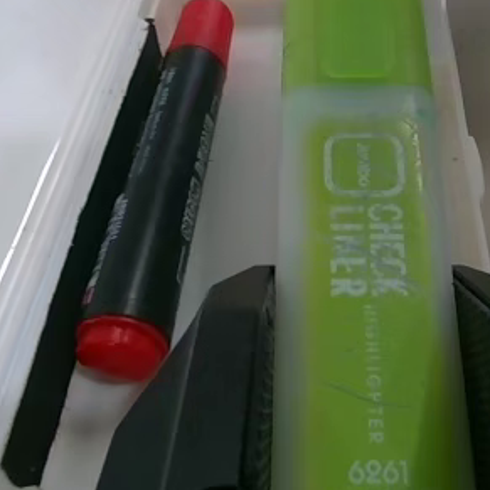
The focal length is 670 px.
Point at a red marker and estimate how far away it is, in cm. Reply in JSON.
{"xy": [157, 228], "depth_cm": 14.2}
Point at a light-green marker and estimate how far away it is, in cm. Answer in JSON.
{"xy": [376, 329], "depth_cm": 8.2}
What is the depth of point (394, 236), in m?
0.09
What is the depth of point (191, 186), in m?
0.15
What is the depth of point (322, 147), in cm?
9.5
